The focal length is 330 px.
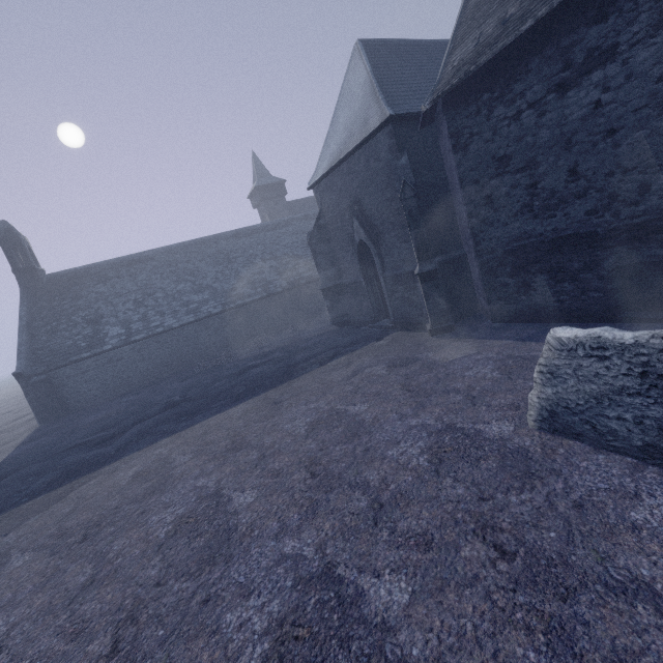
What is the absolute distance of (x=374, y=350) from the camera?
1255 centimetres

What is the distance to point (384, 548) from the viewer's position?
4148mm

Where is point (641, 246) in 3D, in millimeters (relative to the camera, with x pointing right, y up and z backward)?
(6826, 1880, -7293)

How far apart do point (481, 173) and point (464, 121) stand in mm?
1543

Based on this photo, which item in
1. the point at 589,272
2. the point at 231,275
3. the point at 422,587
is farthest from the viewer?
the point at 231,275

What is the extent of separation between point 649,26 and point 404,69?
32.2 ft

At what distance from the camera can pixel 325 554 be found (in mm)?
4336

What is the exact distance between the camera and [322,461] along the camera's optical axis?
254 inches

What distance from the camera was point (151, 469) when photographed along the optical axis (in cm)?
853

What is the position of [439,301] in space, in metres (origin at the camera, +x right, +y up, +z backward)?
(3.75, 1.02, -11.48)

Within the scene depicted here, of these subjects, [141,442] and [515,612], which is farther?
[141,442]

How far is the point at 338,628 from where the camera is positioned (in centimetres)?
341

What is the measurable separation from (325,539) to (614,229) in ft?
29.1

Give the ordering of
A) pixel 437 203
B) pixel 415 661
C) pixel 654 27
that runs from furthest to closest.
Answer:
pixel 437 203 → pixel 654 27 → pixel 415 661

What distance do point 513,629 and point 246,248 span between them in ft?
93.3

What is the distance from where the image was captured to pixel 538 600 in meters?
3.10

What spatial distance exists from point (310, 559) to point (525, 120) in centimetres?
1047

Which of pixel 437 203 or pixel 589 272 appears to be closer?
pixel 589 272

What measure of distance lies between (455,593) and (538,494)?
1.69 meters

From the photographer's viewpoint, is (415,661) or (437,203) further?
(437,203)

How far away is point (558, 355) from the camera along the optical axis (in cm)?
468

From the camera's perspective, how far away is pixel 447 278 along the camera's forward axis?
12.5 meters

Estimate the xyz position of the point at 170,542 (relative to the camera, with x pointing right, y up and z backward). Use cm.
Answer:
(-270, -353, -555)
